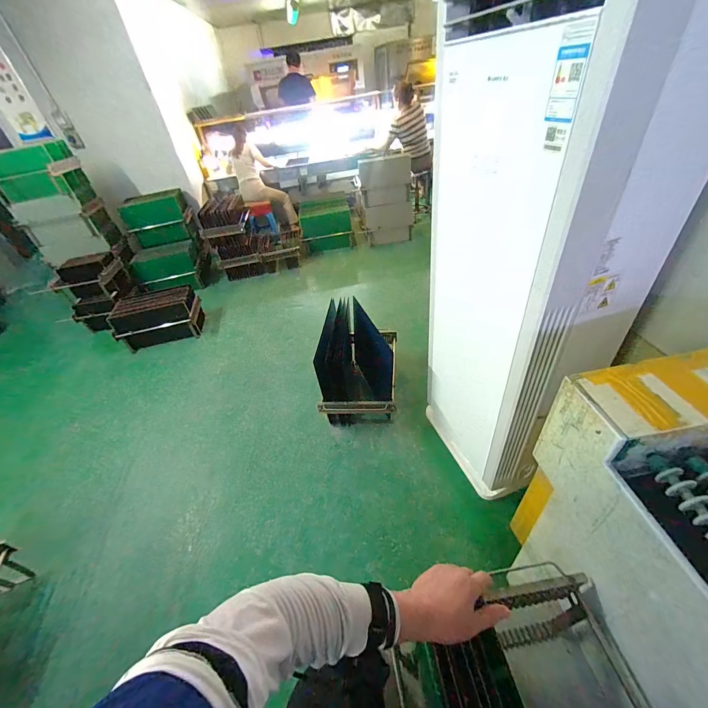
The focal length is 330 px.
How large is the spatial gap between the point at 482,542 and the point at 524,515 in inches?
10.04

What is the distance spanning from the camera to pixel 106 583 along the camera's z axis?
57.35 inches

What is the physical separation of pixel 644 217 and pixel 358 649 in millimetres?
964

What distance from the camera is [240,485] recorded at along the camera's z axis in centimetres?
173.9

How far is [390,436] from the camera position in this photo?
1.831 m

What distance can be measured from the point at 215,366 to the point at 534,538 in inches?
89.15

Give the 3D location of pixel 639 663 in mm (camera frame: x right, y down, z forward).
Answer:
(486, 528, 556)

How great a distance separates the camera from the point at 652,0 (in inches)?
18.90

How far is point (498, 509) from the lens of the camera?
1488 millimetres

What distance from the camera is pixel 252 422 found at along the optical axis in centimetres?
202.2

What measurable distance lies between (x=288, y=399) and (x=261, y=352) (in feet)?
1.993

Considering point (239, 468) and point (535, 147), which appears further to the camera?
point (239, 468)

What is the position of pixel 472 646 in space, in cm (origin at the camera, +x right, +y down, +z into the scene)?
(16.8, 41.3, 46.0)

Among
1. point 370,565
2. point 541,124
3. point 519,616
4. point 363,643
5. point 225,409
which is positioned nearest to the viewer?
point 363,643

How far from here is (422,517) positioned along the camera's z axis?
4.851ft

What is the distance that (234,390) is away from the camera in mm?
2246

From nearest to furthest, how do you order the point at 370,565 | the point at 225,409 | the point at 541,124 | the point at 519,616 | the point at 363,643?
1. the point at 363,643
2. the point at 541,124
3. the point at 519,616
4. the point at 370,565
5. the point at 225,409

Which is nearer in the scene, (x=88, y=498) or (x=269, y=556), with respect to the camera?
(x=269, y=556)

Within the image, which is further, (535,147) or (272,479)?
(272,479)

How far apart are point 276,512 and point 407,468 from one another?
0.684 metres

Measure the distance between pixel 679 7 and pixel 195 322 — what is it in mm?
2805

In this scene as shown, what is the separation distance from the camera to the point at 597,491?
57.7cm

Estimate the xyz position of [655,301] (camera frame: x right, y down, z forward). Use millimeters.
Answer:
(952, -165, 1030)
